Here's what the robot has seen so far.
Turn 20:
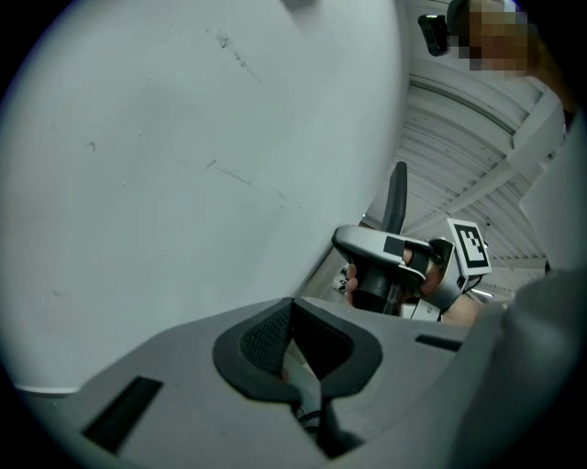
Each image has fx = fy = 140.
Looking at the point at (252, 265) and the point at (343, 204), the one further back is the point at (343, 204).
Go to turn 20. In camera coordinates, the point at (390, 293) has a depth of thirteen centimetres.
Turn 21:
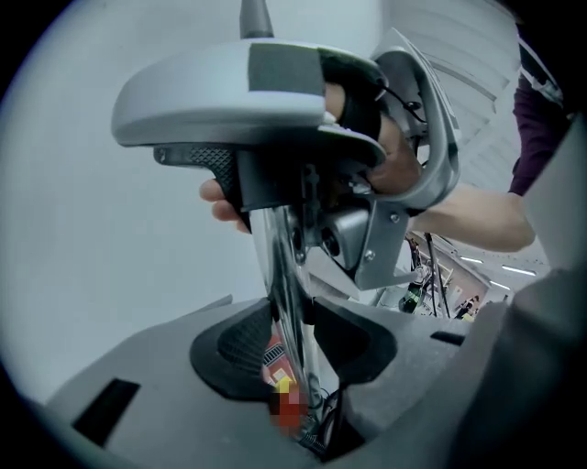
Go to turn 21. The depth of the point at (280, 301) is seven centimetres.
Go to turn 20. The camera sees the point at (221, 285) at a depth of thirty-four centimetres.
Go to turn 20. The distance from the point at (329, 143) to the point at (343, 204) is forty-seven centimetres.
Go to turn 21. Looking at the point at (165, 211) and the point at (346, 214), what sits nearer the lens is the point at (346, 214).
